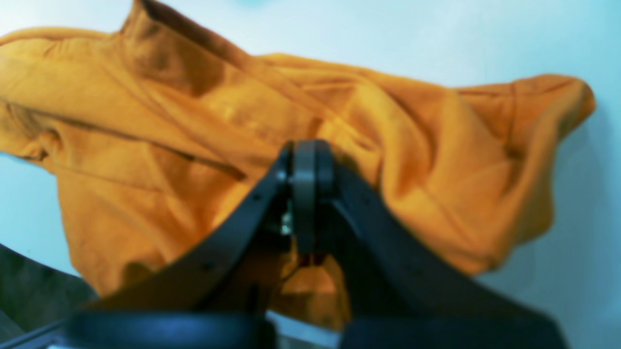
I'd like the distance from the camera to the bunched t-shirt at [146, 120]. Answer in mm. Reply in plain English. 141 millimetres, roughly.
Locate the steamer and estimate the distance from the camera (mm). I can't find the steamer in this picture.
